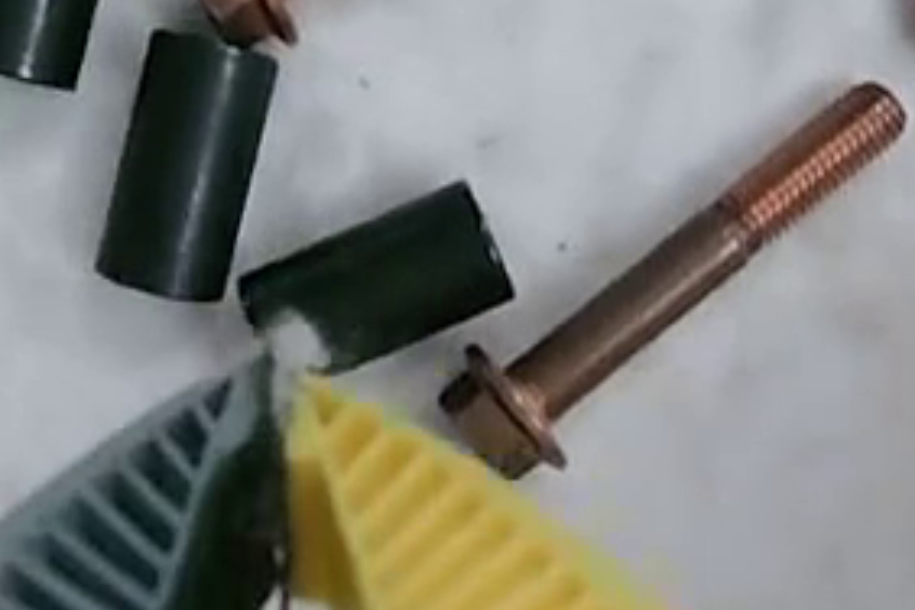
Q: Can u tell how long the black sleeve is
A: It comes to about 1.0 inches.
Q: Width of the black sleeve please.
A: The black sleeve: about 0.6 inches.
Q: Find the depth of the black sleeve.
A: It's roughly 6.9 inches from the lens.
